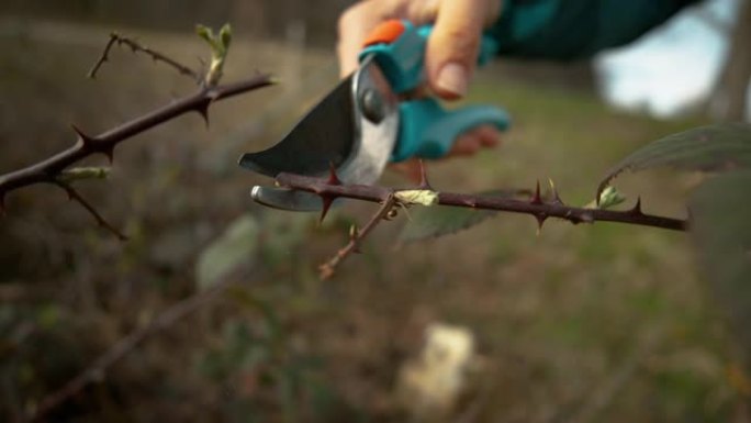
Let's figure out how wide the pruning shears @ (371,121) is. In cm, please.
5.2

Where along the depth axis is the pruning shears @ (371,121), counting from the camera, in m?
0.541

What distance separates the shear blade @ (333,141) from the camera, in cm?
49.8

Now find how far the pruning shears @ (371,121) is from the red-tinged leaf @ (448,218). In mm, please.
104

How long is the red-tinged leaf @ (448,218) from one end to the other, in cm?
6.0

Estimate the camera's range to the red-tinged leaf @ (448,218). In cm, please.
45.7

